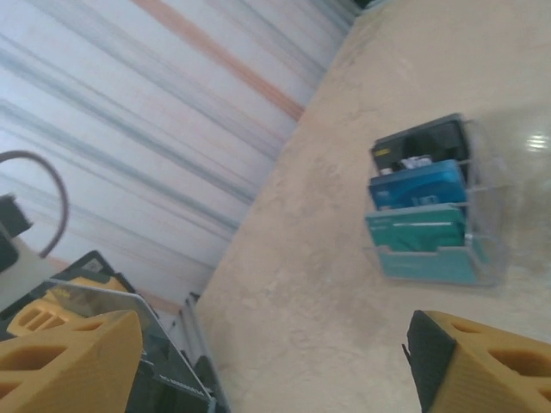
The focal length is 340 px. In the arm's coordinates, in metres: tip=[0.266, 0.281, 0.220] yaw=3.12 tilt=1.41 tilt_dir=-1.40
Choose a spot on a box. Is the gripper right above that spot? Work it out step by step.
Box: at (430, 216)
Where the gripper would land: below the image
Offset right in the image ≈ 0.005 m
Offset up in the image ≈ 0.144 m
Image right, in the arm's axes = (cos(yaw), sin(yaw)) = (cos(3.12), sin(3.12)) = (-1.000, 0.022)
Image up, in the arm's axes = (-sin(yaw), cos(yaw)) = (-0.022, -1.000)
Move = offset right × image right + offset up × image up = 0.005 × (-1.000, 0.022) + 0.144 × (-0.022, -1.000) = (-0.008, -0.144) m
New position = tip + move = (0.266, 0.281) + (-0.008, -0.144) = (0.258, 0.137) m
Distance to move = √((-0.008)² + (-0.144)²) = 0.144 m
Lined up (within 0.02 m)? 0.144 ≥ 0.02, so no
